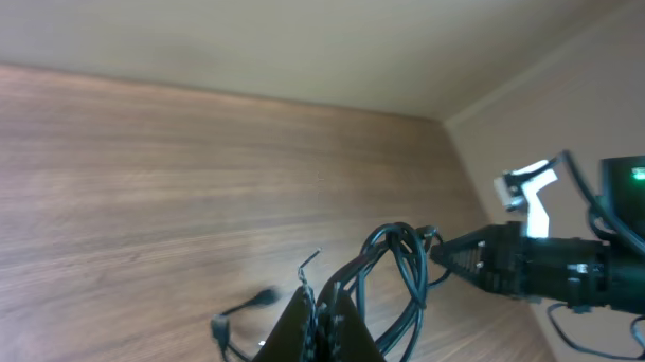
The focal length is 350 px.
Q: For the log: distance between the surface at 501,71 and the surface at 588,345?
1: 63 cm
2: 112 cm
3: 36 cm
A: 1
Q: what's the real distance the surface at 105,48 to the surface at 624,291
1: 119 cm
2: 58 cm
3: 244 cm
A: 2
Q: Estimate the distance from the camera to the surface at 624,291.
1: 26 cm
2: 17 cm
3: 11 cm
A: 1
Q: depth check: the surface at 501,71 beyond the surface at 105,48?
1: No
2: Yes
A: 2
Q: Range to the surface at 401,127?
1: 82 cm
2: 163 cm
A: 1
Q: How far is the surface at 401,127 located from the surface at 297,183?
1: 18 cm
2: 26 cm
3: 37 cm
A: 3
